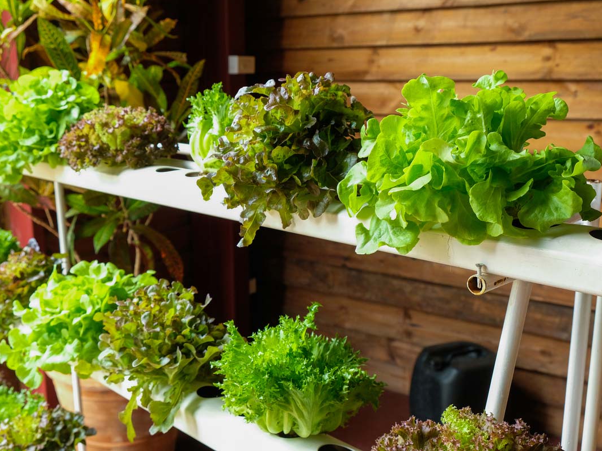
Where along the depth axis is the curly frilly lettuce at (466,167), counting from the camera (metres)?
1.025 metres
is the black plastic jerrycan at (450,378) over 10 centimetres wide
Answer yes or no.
Yes
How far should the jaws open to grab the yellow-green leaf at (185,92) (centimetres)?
4.1 centimetres
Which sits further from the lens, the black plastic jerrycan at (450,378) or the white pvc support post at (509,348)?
The black plastic jerrycan
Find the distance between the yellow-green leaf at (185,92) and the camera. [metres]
2.501 metres
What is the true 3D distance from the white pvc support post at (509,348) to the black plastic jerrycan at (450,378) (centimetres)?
170.0 centimetres
